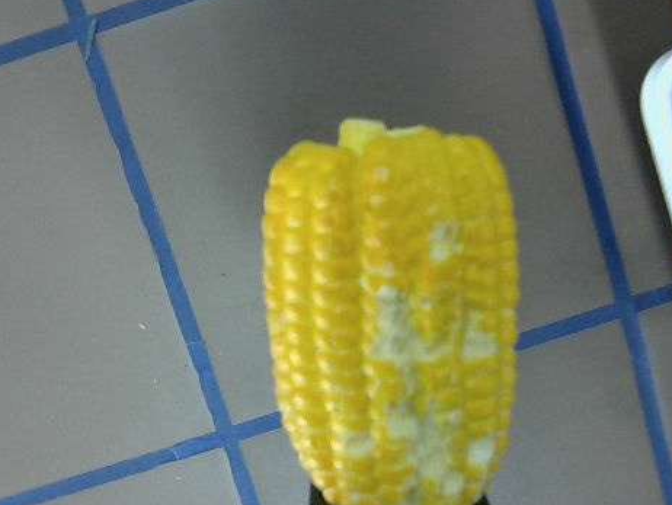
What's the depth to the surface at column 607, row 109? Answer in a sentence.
The range from the camera to the surface at column 607, row 109 is 14.8 inches.
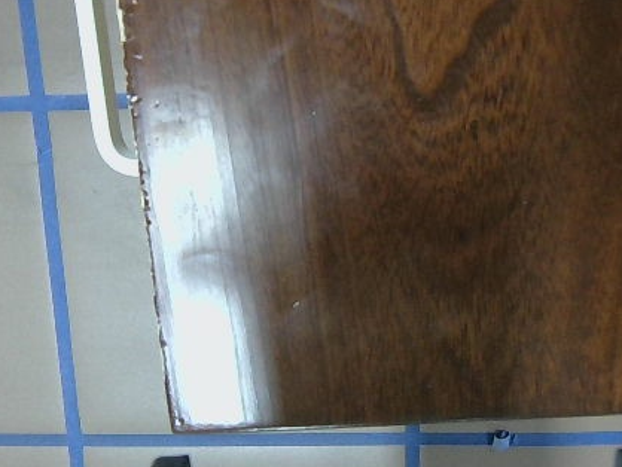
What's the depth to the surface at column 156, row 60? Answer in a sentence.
The range from the camera to the surface at column 156, row 60 is 9.1 inches.
